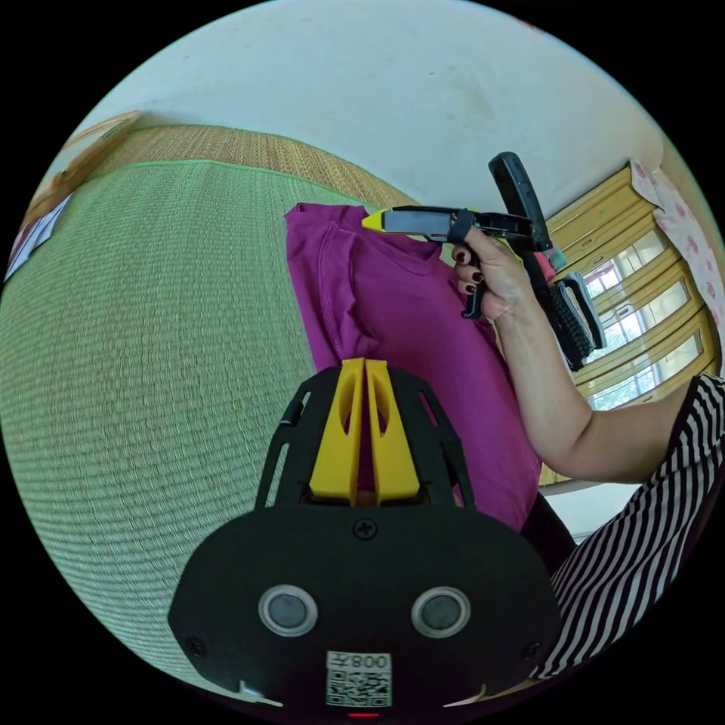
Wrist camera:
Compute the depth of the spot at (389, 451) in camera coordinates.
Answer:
Approx. 7.4 centimeters.
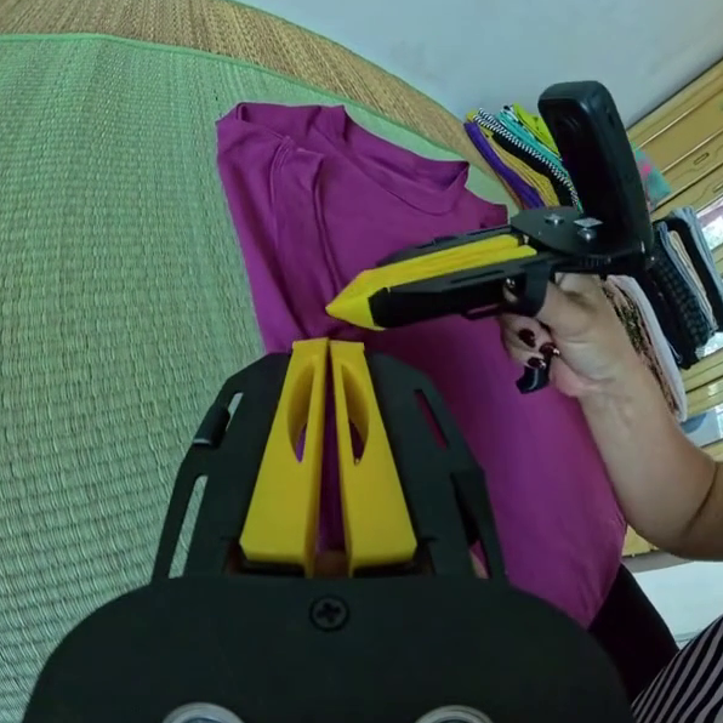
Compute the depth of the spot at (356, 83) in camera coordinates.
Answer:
Approx. 44.4 centimeters.
